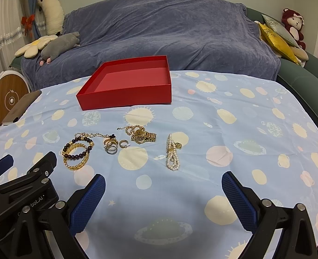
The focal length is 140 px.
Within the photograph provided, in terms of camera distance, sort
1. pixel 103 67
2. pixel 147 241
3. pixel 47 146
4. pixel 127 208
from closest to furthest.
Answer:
1. pixel 147 241
2. pixel 127 208
3. pixel 47 146
4. pixel 103 67

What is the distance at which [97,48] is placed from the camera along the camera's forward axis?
2.948 ft

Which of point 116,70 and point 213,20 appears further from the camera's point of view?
point 213,20

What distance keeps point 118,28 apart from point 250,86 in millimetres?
1194

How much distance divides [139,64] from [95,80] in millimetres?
173

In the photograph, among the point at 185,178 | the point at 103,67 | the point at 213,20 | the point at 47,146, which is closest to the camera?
the point at 185,178

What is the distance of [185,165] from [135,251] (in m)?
0.153

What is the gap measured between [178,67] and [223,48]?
14.09 inches

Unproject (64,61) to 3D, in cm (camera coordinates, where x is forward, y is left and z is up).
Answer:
(83.9, 73.3, 52.8)

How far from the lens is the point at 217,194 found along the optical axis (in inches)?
7.15

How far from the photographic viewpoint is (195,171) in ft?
0.696

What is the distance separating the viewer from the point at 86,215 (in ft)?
0.236

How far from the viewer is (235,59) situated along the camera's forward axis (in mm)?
801

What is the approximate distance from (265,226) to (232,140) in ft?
0.757

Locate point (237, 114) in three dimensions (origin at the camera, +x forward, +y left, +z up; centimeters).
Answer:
(30.5, -18.8, 3.5)

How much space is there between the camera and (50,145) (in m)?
0.261

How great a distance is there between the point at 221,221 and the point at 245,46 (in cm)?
121.8

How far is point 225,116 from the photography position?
0.989ft

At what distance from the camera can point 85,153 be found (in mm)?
245

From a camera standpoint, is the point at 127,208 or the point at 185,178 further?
the point at 185,178

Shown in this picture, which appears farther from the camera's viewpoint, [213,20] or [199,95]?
[213,20]

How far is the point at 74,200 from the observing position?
69mm

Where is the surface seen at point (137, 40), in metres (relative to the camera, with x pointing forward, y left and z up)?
(0.910, 0.164, 0.663)
